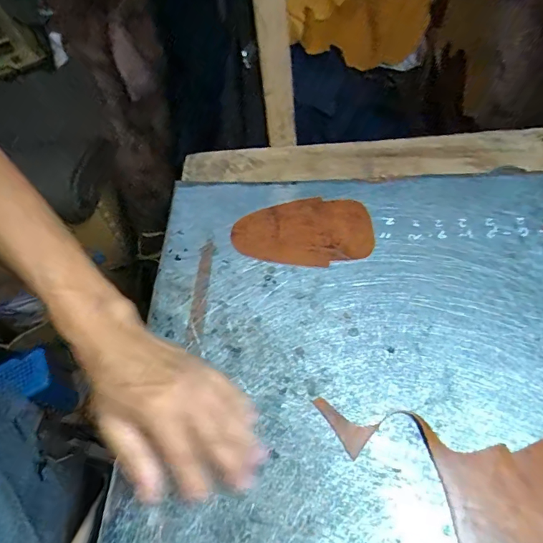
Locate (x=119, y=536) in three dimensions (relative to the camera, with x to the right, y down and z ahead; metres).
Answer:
(-0.118, 0.206, 0.340)

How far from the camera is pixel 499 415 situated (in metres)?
0.378

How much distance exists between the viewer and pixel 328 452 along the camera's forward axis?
0.371 meters

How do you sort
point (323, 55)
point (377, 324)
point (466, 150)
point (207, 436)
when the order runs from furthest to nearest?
point (323, 55), point (466, 150), point (377, 324), point (207, 436)

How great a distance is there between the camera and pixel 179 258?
0.516m

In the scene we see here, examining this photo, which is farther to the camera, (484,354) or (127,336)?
(484,354)

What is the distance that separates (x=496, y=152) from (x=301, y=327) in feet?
1.211

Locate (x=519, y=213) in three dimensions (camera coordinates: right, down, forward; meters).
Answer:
(0.293, -0.068, 0.517)

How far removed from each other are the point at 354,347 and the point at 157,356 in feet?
0.634

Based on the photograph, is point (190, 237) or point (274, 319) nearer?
point (274, 319)

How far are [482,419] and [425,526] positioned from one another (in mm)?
103

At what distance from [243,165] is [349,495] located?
1.422ft

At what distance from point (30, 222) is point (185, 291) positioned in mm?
184

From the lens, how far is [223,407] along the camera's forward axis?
34.5 cm

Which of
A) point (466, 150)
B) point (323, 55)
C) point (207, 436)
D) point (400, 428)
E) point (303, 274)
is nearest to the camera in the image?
point (207, 436)

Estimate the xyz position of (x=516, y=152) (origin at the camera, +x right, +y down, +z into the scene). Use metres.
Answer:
(0.326, -0.159, 0.583)

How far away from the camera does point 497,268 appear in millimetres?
471

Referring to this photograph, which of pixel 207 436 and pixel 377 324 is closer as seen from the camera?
pixel 207 436

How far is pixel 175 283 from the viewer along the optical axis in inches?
19.49

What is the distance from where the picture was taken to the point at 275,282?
484 millimetres

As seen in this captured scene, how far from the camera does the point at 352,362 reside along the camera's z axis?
0.421m

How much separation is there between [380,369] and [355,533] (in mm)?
140

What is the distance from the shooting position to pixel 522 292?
1.479 ft
